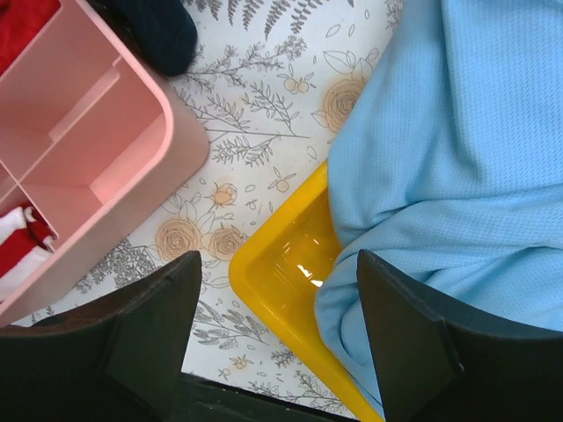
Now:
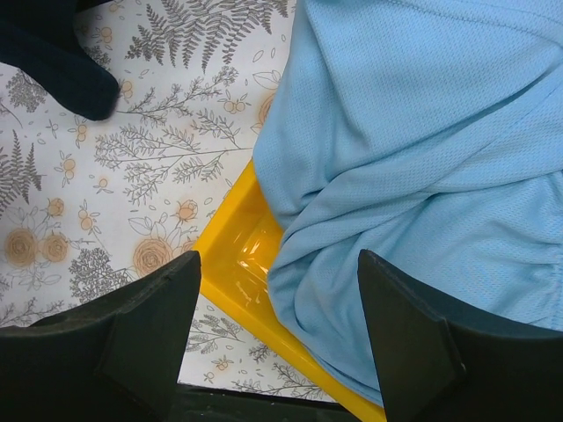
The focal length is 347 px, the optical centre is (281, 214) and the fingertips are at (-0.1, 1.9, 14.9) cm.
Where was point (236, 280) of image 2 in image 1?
[273, 282]
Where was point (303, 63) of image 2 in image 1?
[415, 62]
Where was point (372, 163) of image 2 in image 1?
[477, 198]
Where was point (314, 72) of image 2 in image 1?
[428, 77]
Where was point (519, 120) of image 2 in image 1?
out of view
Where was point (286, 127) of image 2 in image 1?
[376, 133]
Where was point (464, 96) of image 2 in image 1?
out of view
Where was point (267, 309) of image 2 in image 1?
[308, 322]
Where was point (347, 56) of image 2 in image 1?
[480, 68]
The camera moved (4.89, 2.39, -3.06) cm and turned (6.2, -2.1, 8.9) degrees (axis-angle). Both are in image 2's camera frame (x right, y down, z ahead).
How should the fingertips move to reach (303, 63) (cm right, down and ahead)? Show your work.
In image 1: (415, 62)
Lens distortion: small
Without the rotation = (415, 62) rotated by (-6.2, 2.1, -8.9) degrees = (402, 84)
Parallax in x = 402 - 303 = 99 px
Pixels from centre = 402 - 281 = 121 px
Depth = (focal length * move right - pixels from centre * move ahead) / parallax = (347 * 4.89 - 121 * (-3.06)) / 99 = (1696.83 - (-370.26)) / 99 = 2067.09 / 99 = 20.9 cm
Right of the camera = (x - centre x) * depth / focal length = (303 - 281) * 20.9 / 347 = 1.3 cm
Down from the camera = (y - centre y) * depth / focal length = (63 - 214) * 20.9 / 347 = -9.1 cm
From the fingertips = (right, down, depth) - fingertips = (1.3, -9.1, 20.9) - (-0.1, 1.9, 14.9) = (1.4, -11.0, 6.0) cm
Between the fingers? no
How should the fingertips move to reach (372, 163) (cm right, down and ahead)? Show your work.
In image 1: (477, 198)
Lens distortion: small
Without the rotation = (477, 198) rotated by (-6.2, 2.1, -8.9) degrees = (491, 204)
Parallax in x = 491 - 372 = 119 px
Pixels from centre = 491 - 281 = 210 px
Depth = (focal length * move right - pixels from centre * move ahead) / parallax = (347 * 4.89 - 210 * (-3.06)) / 119 = (1696.83 - (-642.6)) / 119 = 2339.43 / 119 = 19.7 cm
Right of the camera = (x - centre x) * depth / focal length = (372 - 281) * 19.7 / 347 = 5.2 cm
Down from the camera = (y - centre y) * depth / focal length = (163 - 214) * 19.7 / 347 = -2.9 cm
From the fingertips = (right, down, depth) - fingertips = (5.2, -2.9, 19.7) - (-0.1, 1.9, 14.9) = (5.3, -4.8, 4.8) cm
Between the fingers? no
